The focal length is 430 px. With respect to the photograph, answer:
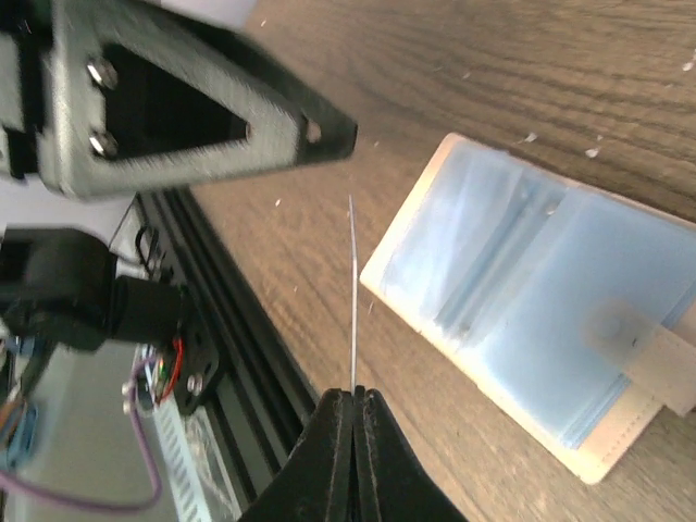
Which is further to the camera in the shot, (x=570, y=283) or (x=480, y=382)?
(x=480, y=382)

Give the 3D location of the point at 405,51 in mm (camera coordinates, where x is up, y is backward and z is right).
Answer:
(152, -307, 43)

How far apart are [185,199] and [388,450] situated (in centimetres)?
49.2

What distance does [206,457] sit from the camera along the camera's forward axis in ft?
1.086

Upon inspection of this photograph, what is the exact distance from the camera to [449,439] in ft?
0.678

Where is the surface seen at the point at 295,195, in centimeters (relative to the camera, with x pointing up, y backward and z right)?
(5.4, -35.1, -4.2)

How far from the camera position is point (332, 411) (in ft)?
0.263

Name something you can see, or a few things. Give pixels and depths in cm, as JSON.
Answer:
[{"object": "thin dark credit card", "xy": [353, 294], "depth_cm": 27.1}, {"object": "black rail", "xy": [250, 326], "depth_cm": 34.8}]

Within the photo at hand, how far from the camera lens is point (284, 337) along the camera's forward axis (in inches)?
12.28

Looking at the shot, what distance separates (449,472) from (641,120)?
184 mm

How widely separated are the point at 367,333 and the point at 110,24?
19.6cm

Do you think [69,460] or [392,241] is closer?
[392,241]

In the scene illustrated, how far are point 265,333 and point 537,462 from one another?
21.2cm

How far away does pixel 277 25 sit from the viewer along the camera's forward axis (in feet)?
1.518

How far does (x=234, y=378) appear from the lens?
1.114 ft

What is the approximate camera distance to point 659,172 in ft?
0.578

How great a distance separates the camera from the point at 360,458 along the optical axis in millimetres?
67

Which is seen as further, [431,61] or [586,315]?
[431,61]
